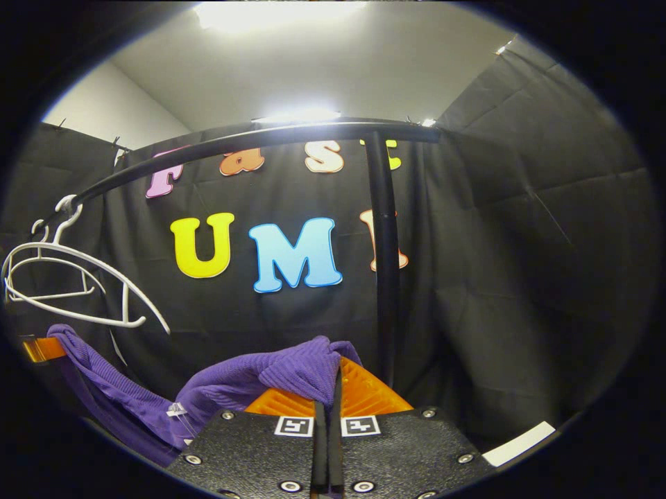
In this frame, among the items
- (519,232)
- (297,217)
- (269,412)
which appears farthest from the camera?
(297,217)

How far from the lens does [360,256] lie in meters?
0.951

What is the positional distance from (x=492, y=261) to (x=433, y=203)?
0.454 meters

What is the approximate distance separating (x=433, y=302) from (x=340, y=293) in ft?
1.364

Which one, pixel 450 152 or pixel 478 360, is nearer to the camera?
pixel 478 360

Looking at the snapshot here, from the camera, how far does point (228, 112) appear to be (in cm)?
208.0

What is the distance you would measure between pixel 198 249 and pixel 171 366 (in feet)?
2.185

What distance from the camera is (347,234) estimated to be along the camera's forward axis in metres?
0.967

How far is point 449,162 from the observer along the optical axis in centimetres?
90.0

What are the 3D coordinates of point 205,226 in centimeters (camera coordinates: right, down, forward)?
(-58.7, -12.2, 90.9)

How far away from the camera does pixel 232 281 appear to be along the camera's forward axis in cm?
86.3

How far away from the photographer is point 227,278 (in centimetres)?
86.4

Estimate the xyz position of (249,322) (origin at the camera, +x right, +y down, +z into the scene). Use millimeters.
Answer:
(-343, 340, 827)

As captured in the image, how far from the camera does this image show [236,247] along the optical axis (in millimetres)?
903

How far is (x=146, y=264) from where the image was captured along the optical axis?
0.799 meters

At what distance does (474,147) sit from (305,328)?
1093 mm

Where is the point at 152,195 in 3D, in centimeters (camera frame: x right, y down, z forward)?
(-97.1, -34.4, 87.7)

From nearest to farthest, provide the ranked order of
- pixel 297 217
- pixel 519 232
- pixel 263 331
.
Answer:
pixel 519 232, pixel 263 331, pixel 297 217

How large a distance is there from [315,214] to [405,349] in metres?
0.822

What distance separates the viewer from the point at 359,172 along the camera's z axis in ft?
3.406

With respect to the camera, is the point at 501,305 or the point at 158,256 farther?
the point at 158,256

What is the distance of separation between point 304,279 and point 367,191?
0.545 metres
